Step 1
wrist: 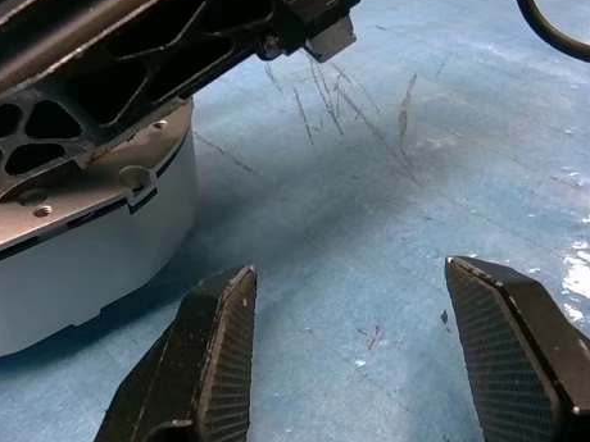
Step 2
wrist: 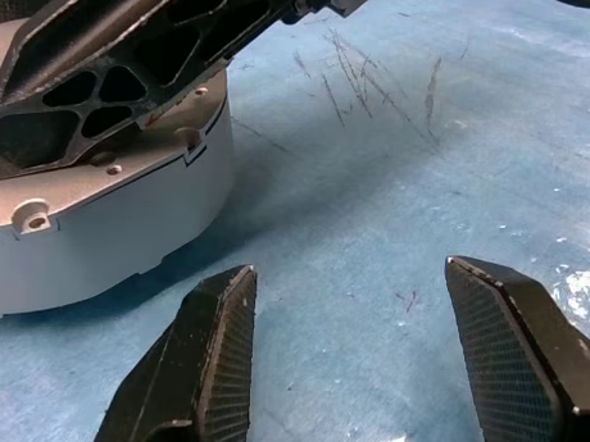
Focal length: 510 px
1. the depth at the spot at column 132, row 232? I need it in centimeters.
10.8 centimetres
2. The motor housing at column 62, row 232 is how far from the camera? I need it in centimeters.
9.7 centimetres
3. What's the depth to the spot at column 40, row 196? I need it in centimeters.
9.5 centimetres
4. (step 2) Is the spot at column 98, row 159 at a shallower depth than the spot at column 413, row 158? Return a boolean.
True
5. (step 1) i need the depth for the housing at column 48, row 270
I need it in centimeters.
9.3 centimetres
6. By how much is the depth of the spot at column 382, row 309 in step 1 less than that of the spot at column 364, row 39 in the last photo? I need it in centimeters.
11.3 centimetres
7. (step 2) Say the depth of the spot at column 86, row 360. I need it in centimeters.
11.1 centimetres
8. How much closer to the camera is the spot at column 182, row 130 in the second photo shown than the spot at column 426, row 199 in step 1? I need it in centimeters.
5.2 centimetres
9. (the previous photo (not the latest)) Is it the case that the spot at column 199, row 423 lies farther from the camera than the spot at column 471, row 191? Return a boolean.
False
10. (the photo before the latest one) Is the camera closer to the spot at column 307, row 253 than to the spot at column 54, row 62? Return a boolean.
False
